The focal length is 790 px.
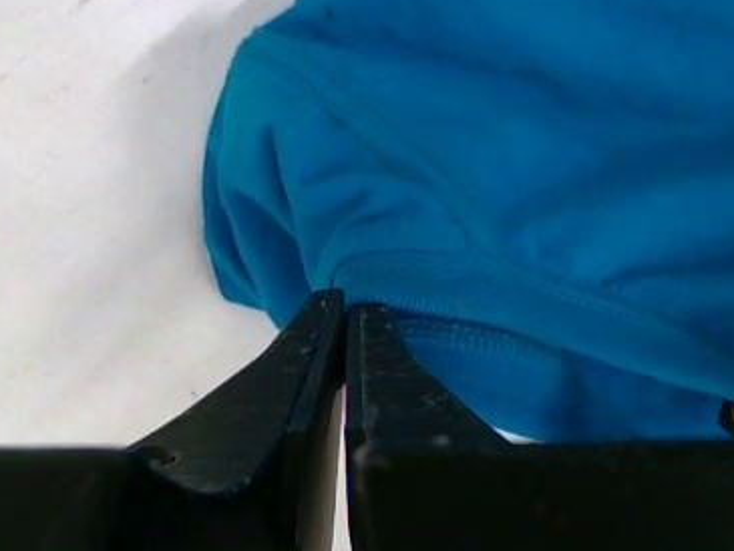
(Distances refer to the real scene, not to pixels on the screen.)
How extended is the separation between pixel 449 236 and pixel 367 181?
0.069ft

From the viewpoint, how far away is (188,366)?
231 millimetres

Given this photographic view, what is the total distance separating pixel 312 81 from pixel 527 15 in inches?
1.99

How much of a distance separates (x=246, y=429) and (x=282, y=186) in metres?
0.095

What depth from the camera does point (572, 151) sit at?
0.582 ft

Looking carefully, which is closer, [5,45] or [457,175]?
[457,175]

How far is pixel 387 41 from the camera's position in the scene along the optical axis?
177 millimetres

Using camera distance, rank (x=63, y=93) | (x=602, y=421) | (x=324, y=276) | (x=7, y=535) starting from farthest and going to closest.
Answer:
(x=63, y=93) → (x=602, y=421) → (x=324, y=276) → (x=7, y=535)

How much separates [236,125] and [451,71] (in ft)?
0.170

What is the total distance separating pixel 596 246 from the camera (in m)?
0.175

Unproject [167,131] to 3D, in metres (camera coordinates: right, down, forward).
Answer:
(-0.054, -0.039, 0.211)

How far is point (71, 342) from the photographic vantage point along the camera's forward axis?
0.741 ft

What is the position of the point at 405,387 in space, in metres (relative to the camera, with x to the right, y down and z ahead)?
(0.005, 0.013, 0.096)

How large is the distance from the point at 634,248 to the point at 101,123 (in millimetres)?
139

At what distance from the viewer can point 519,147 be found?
0.175 meters

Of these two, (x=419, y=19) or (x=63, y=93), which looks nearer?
(x=419, y=19)

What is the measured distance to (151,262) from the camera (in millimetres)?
221

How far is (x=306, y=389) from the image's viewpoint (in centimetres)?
9.8

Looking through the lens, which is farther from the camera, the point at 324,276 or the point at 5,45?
the point at 5,45

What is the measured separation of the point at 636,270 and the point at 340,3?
91 mm

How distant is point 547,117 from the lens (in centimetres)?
17.7

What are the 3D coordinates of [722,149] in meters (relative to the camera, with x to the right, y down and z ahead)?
(0.083, -0.029, 0.180)

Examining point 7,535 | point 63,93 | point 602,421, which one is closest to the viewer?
point 7,535
